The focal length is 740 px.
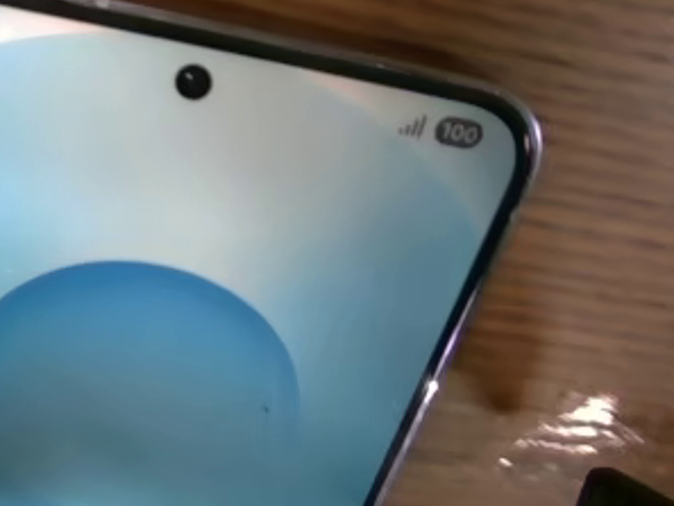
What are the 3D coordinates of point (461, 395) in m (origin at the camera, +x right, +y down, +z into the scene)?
(0.017, 0.020, 0.106)

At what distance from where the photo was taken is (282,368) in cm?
9.0

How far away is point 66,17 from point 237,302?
0.118ft

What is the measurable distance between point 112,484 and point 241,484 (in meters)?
0.017

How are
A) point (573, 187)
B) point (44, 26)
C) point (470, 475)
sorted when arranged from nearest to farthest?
point (44, 26)
point (573, 187)
point (470, 475)

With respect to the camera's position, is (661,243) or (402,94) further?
(661,243)

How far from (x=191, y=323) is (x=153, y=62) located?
30 millimetres

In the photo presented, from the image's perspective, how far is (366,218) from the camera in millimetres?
82

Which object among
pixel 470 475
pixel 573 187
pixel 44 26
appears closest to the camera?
pixel 44 26

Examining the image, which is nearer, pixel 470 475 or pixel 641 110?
pixel 641 110

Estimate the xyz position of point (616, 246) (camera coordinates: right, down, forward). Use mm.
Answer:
(34, -1, 96)

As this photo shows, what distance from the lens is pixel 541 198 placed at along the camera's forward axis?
0.091 meters

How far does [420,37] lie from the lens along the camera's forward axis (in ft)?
0.257

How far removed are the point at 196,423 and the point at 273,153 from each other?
3.7cm

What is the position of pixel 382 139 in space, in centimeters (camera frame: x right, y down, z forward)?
(0.4, -1.2, 7.8)

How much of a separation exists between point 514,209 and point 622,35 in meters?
0.021

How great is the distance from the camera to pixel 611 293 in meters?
0.100

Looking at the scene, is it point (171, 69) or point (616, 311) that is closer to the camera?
point (171, 69)

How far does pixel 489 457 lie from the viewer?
0.371 feet

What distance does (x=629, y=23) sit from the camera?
3.20 inches

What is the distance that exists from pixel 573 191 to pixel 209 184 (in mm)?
43

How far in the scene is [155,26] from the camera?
2.76 inches

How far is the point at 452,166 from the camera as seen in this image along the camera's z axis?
8.1 cm
